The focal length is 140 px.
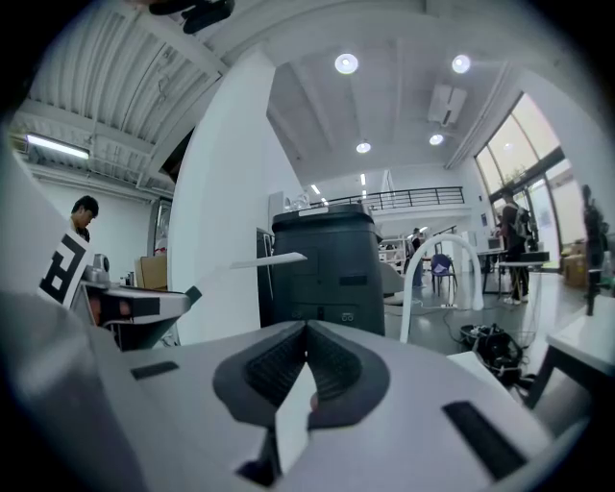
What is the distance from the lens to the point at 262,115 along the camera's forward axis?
23.53 inches

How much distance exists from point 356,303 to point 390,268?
60.6 cm

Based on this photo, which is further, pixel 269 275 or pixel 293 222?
pixel 269 275

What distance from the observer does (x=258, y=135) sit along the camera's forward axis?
1.874 feet

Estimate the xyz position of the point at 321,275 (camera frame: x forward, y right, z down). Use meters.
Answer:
(0.618, 0.054, 0.119)

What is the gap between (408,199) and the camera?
4.753 m

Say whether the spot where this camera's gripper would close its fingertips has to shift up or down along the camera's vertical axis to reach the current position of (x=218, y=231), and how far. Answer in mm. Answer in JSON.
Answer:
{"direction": "up", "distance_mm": 104}

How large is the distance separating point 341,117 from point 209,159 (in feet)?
17.332

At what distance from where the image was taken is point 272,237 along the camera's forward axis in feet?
3.721

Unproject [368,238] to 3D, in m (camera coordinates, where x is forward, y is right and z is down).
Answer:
(0.609, 0.262, -0.040)

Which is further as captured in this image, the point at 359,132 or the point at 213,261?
the point at 359,132

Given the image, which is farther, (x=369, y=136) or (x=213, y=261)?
(x=369, y=136)

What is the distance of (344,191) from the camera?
584.5 centimetres

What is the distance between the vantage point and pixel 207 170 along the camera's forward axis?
13.74 inches

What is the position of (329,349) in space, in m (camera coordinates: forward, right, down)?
(0.076, 0.012, 0.061)

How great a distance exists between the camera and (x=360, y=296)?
572 mm

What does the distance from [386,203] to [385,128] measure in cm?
272.3

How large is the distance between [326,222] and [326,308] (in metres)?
0.380

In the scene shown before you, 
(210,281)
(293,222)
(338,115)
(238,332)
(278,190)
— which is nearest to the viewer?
(210,281)

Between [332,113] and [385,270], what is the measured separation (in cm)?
507.1

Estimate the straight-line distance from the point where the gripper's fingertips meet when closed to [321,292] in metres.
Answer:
0.528

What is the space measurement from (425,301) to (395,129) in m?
5.304

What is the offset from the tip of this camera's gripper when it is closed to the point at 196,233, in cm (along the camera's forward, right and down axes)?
(22.4, -29.3, -9.3)

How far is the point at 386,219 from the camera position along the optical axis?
4.907 meters

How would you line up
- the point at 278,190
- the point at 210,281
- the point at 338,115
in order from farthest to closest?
the point at 338,115
the point at 278,190
the point at 210,281

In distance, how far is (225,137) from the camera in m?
0.400

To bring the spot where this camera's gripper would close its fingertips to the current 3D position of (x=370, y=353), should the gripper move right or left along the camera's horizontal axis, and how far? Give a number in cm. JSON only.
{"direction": "right", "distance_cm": 3.6}
